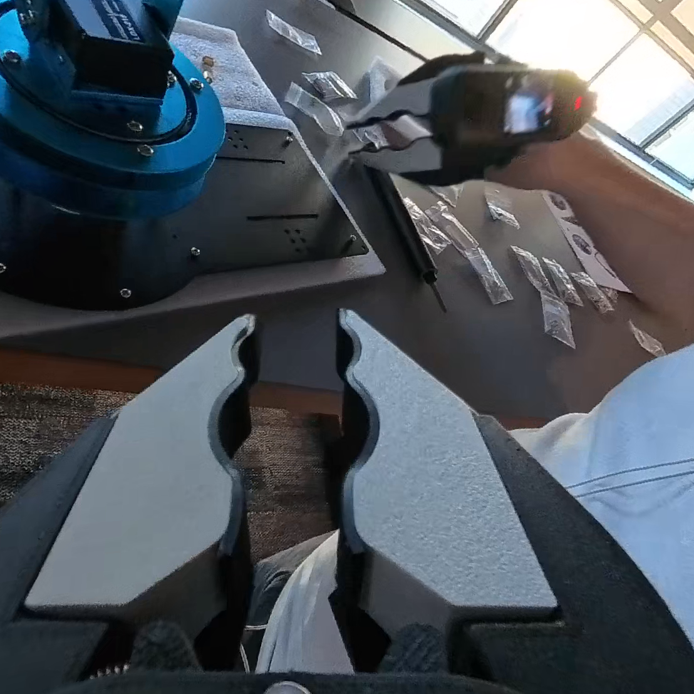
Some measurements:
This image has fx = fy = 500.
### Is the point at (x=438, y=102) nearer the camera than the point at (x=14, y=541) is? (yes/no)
no

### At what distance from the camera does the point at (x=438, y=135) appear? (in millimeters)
329 millimeters

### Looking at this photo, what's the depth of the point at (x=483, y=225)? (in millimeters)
575 millimeters

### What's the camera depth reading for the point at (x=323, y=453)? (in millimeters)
1609 millimeters

